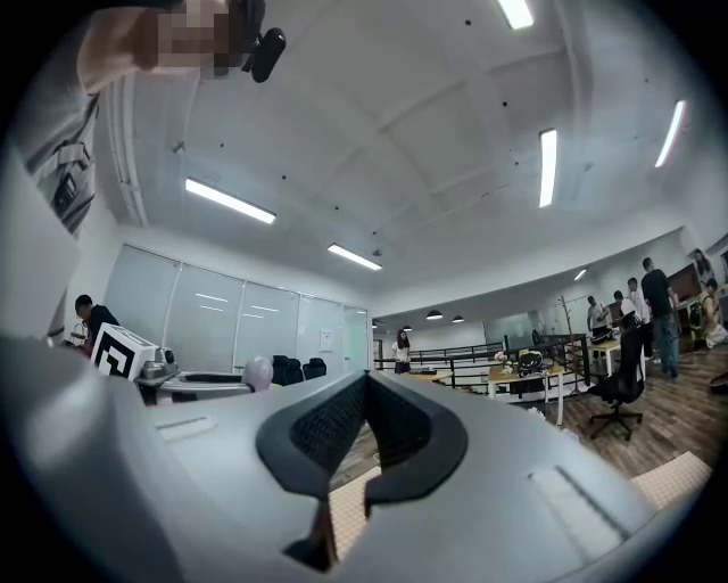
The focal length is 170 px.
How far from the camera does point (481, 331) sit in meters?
6.549

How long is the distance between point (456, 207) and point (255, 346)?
4.471m

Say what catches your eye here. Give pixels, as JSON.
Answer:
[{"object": "soap", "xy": [258, 371]}]

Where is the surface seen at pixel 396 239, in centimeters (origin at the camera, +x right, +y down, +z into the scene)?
(67.3, -115.5, 399.2)

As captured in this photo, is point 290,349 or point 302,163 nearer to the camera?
point 302,163

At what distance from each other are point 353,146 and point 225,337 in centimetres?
342.4

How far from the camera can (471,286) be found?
3.230m

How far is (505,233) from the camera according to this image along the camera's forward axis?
114.88 inches

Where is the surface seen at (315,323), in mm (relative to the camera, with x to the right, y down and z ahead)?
(-1110, 760, 3497)

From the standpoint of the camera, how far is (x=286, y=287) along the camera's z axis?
3235mm

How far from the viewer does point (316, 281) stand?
12.551ft

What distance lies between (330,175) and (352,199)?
1.986ft

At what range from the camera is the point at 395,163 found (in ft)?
7.384

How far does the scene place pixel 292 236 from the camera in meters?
3.513

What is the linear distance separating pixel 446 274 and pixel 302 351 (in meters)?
3.451

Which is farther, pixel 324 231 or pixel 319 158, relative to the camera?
pixel 324 231

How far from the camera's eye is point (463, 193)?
2.650 metres

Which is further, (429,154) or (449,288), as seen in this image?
(449,288)
